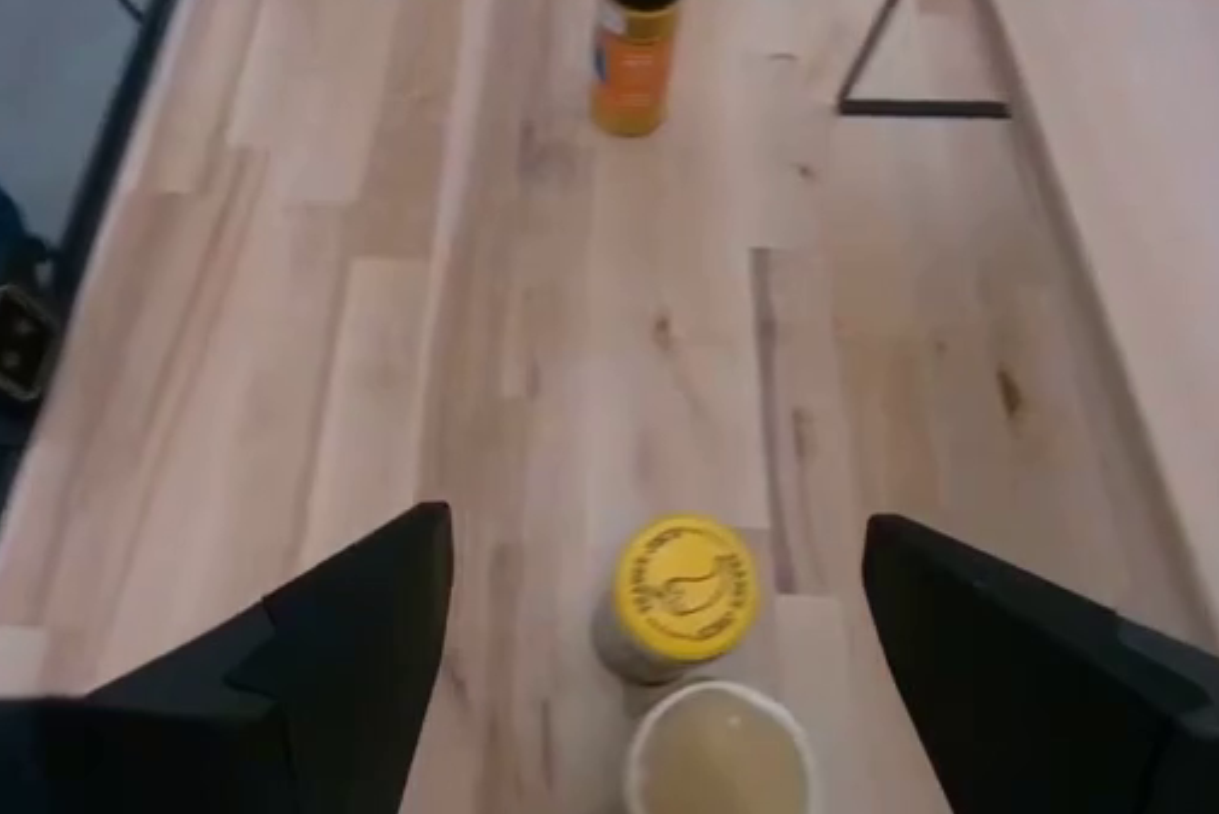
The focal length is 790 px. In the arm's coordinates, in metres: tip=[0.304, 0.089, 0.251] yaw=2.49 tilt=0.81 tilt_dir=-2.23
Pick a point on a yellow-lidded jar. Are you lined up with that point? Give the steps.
Yellow-lidded jar: pixel (679, 583)
Spot straight below the gripper: (605, 711)
Offset right in the image: about 0.021 m
Offset up in the image: about 0.031 m
Image right, in the arm's axes = (cos(yaw), sin(yaw)) = (cos(2.49), sin(2.49)) = (-0.795, 0.606)
Image up, in the arm's axes = (-sin(yaw), cos(yaw)) = (-0.606, -0.795)
Move = offset right * image right + offset up * image up = 0.021 * (-0.795, 0.606) + 0.031 * (-0.606, -0.795) = (-0.035, -0.012) m
Target = tip + move = (0.304, 0.089) + (-0.035, -0.012) = (0.269, 0.077) m
Distance to move = sqrt((-0.035)^2 + (-0.012)^2) = 0.037 m
Lined up (within 0.02 m)? 0.037 >= 0.02, so no
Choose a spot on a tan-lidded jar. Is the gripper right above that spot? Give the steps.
Tan-lidded jar: pixel (720, 766)
Spot straight below the gripper: (605, 711)
Offset right in the image: about 0.032 m
Offset up in the image: about -0.025 m
Image right, in the arm's axes = (cos(yaw), sin(yaw)) = (cos(2.49), sin(2.49)) = (-0.795, 0.606)
Image up, in the arm's axes = (-sin(yaw), cos(yaw)) = (-0.606, -0.795)
Move = offset right * image right + offset up * image up = 0.032 * (-0.795, 0.606) + (-0.025) * (-0.606, -0.795) = (-0.010, 0.039) m
Target = tip + move = (0.304, 0.089) + (-0.010, 0.039) = (0.294, 0.128) m
Distance to move = sqrt((-0.010)^2 + 0.039^2) = 0.040 m
Lined up (within 0.02 m)? 0.040 >= 0.02, so no
